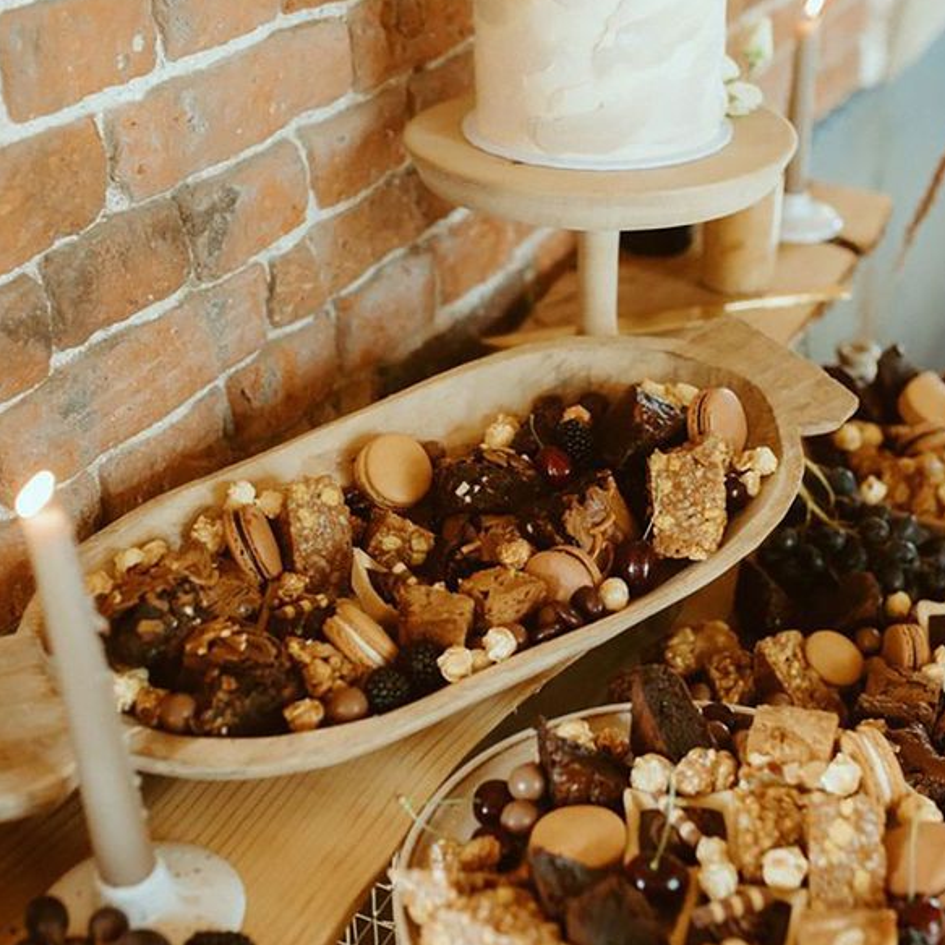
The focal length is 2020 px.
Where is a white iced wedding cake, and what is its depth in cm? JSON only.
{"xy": [600, 12], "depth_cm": 112.6}
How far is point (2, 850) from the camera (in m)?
1.01
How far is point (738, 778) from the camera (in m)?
1.02
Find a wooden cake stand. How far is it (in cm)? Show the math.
Location: (602, 192)
Endpoints: (423, 182), (765, 195)
Span in pixels = sqrt((765 - 423)**2 + (195 - 182)**2) = 342 px
True span ~ 19.7 cm
Distance from the camera = focal length * true span / span in pixels = 2020 * 19.7 / 342 = 116.4 cm
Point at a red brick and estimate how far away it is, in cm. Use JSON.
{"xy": [127, 383], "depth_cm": 113.7}
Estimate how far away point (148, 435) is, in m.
1.16
